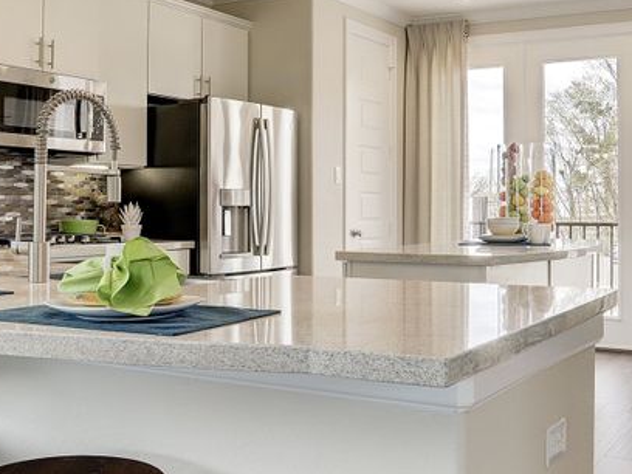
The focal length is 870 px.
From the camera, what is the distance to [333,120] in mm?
5860

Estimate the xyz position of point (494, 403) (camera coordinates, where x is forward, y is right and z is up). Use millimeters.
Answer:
(1515, 312, -289)

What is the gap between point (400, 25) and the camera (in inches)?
264

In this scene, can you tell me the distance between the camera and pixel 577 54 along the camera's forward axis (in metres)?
6.30

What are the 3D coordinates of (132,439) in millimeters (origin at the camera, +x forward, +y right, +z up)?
(1753, -362, -399)

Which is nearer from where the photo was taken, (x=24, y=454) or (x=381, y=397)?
(x=381, y=397)

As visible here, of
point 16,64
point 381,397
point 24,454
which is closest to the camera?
point 381,397

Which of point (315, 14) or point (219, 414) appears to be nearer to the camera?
point (219, 414)

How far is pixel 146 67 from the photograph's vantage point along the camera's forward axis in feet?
16.5

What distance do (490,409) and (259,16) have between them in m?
4.75

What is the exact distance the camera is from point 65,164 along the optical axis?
15.2 feet

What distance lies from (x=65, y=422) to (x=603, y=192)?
522 centimetres

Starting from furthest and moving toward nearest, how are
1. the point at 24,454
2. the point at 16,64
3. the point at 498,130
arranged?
the point at 498,130, the point at 16,64, the point at 24,454

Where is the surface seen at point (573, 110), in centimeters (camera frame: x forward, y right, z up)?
(635, 191, 94)

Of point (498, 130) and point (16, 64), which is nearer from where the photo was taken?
point (16, 64)

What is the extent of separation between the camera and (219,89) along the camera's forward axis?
221 inches

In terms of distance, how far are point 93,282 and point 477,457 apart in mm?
725

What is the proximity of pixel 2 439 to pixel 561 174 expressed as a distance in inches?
205

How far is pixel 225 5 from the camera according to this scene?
5.98m

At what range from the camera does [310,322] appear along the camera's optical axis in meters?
1.48

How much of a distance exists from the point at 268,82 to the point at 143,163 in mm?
1140

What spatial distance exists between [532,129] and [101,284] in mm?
5448

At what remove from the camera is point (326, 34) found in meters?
5.75
